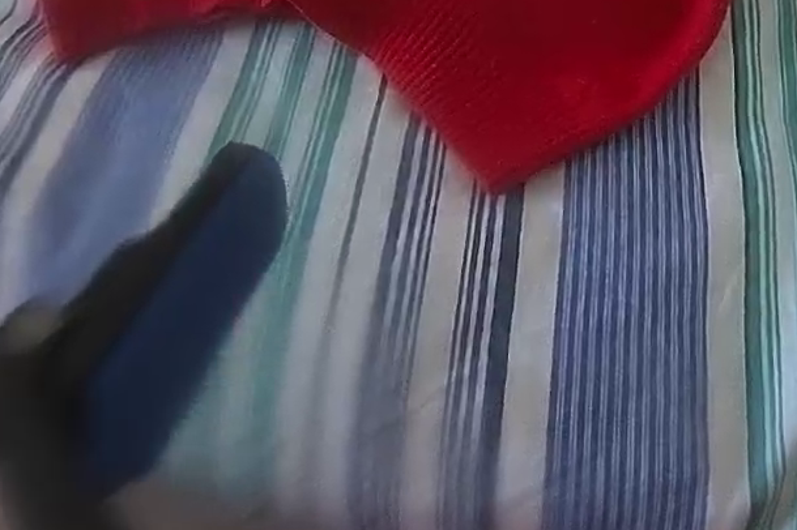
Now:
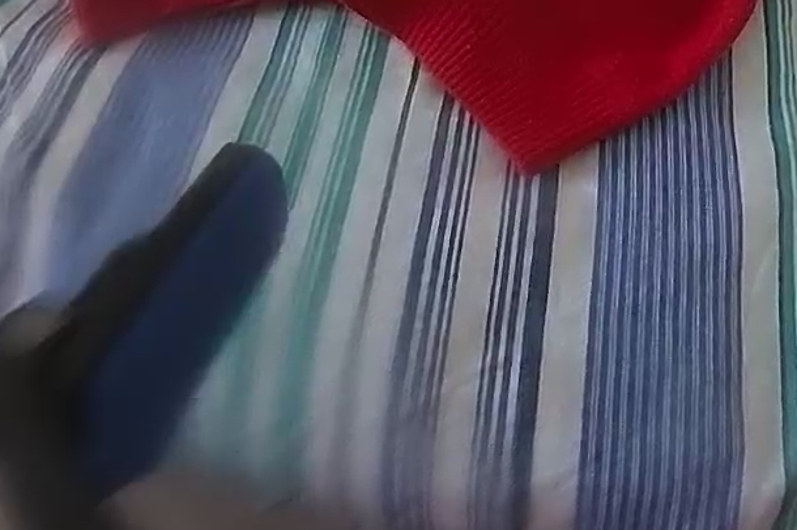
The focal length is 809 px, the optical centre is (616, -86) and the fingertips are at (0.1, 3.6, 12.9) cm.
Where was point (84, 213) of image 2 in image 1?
[59, 227]
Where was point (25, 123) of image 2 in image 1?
out of view
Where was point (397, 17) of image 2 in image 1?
[365, 35]
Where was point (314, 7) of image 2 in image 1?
[283, 24]
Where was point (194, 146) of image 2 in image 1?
[166, 160]
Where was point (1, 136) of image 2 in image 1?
out of view
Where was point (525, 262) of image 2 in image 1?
[490, 281]
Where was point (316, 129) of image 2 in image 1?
[286, 144]
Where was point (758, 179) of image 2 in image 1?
[724, 200]
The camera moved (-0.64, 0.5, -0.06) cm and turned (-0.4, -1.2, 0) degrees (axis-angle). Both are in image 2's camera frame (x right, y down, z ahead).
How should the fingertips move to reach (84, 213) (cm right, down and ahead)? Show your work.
Same point in image 1: (59, 227)
Lens distortion: too large to triangulate
Depth by eye ~ 22.7 cm
Right of the camera ~ -19.0 cm
Down from the camera ~ 10.7 cm
Offset = (right, down, depth) - fingertips = (-19.0, 10.7, 22.7) - (0.1, 3.6, 12.9) = (-19.1, 7.1, 9.8) cm
Between the fingers? no
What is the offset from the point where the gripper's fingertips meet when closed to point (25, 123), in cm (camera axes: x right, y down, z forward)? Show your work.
Same point in image 1: out of view, so can't triangulate
Depth by eye ~ 24.3 cm
Right of the camera ~ -22.9 cm
Down from the camera ~ 8.1 cm
Offset = (right, down, depth) - fingertips = (-22.9, 8.1, 24.3) - (0.1, 3.6, 12.9) = (-23.0, 4.5, 11.4) cm
Between the fingers? no
